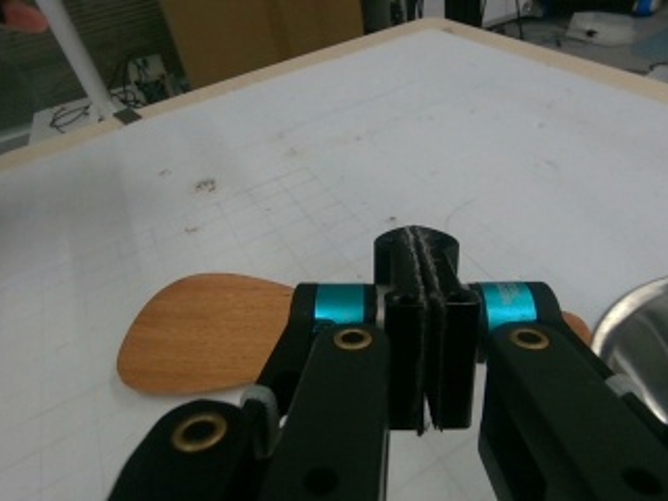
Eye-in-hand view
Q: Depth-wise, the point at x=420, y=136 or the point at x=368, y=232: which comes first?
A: It's the point at x=368, y=232.
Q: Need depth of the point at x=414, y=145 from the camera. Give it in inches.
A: 13.8 inches.
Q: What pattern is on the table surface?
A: The white surface has faint grid lines on it.
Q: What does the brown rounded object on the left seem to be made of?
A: It seems to be made of wood.
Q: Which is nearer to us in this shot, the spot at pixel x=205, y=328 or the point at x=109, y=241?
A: The spot at pixel x=205, y=328 is closer.
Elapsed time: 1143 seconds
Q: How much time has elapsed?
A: 1143 seconds
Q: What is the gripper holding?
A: Nothing; its jaws are closed.
